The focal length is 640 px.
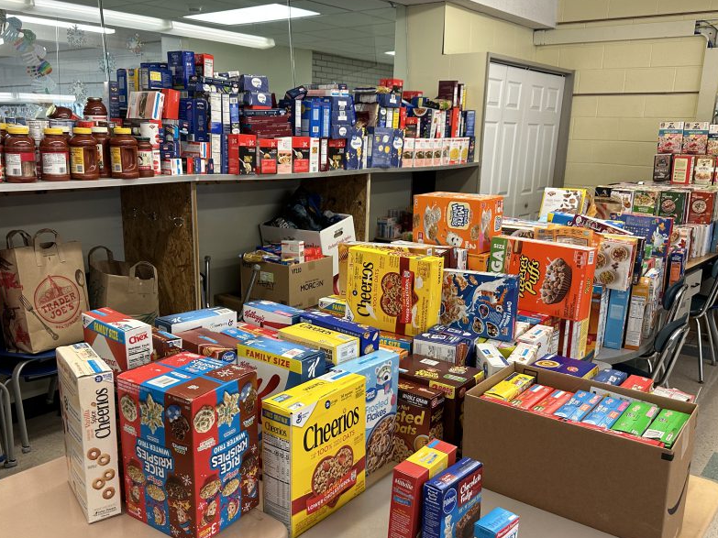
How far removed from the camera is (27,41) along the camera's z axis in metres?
3.31

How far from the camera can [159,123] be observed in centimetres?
330

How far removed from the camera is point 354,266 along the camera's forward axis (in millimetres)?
2357

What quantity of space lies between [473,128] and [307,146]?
1.99 metres

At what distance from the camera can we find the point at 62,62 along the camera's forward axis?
344 cm

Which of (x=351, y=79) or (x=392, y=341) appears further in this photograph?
(x=351, y=79)

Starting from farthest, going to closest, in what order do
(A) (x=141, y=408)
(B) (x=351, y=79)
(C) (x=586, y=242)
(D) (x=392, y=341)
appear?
1. (B) (x=351, y=79)
2. (C) (x=586, y=242)
3. (D) (x=392, y=341)
4. (A) (x=141, y=408)

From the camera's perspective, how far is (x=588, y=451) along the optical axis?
1498 millimetres

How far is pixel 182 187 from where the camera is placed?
3531mm

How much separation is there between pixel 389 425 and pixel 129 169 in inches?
79.7

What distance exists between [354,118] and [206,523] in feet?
11.2

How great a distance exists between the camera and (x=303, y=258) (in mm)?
4200

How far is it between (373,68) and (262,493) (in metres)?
4.72

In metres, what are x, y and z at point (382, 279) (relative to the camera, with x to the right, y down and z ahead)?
(0.09, 0.04, 2.30)

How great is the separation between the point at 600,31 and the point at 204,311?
6.06m

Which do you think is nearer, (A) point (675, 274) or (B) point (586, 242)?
(B) point (586, 242)

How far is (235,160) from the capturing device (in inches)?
143

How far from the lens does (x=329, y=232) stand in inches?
171

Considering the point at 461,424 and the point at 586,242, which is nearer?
the point at 461,424

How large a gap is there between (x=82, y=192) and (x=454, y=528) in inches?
121

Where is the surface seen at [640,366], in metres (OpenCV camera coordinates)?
(1.77, 0.61, 4.03)

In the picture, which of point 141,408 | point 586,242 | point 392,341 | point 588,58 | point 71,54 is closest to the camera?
point 141,408

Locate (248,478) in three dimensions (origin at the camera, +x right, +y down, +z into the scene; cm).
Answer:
(-26, 49, 146)
